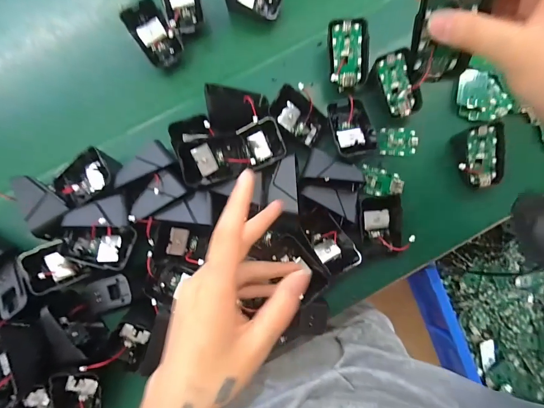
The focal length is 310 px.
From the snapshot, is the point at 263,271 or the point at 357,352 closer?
the point at 263,271

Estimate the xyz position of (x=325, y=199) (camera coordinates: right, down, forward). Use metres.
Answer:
(0.055, -0.005, 0.319)

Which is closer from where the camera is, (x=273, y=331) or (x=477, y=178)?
(x=273, y=331)

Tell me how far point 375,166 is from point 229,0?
0.848 feet

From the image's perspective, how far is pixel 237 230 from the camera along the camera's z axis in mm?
197

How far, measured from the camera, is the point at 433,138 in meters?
0.37

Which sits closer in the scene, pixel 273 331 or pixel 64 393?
pixel 273 331

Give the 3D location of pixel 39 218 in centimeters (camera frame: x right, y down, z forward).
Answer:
(-23.2, 1.5, 31.0)

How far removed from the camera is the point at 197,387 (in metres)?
0.19

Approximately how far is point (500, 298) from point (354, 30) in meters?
0.61

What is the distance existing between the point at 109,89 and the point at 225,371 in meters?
1.04

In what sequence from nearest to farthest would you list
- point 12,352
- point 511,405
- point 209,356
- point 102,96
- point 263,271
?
point 209,356
point 263,271
point 12,352
point 511,405
point 102,96

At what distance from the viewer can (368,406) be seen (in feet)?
1.01

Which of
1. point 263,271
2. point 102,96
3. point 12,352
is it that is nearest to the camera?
point 263,271

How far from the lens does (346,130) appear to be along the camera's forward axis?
1.168ft

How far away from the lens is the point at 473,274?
634mm

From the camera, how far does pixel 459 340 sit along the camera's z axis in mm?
582

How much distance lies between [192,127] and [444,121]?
0.29 metres

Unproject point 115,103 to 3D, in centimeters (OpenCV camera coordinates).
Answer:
(-51.7, -33.3, 102.5)

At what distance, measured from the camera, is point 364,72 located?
0.35 m

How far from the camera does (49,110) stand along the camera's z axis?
0.99m

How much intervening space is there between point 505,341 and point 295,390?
0.53 m

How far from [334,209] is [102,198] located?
0.782 feet
